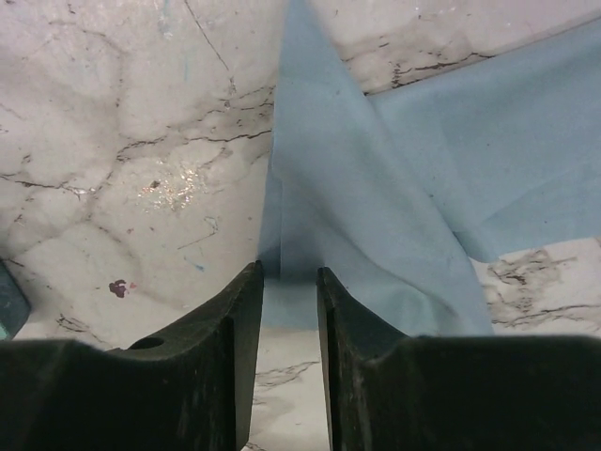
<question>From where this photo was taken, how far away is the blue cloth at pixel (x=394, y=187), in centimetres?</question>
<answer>12.9 cm</answer>
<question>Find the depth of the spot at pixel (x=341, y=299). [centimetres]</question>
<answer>10.5 cm</answer>
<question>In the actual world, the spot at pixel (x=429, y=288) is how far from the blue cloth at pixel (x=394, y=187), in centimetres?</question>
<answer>4.6 cm</answer>
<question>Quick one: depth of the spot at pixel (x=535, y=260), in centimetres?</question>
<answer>15.5 cm</answer>
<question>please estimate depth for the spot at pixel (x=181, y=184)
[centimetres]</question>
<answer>13.5 cm</answer>
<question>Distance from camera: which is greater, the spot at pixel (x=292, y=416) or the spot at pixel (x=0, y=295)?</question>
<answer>the spot at pixel (x=292, y=416)</answer>
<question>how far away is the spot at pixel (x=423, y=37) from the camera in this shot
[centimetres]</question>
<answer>11.3 cm</answer>
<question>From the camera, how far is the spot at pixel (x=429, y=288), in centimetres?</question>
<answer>14.6 cm</answer>
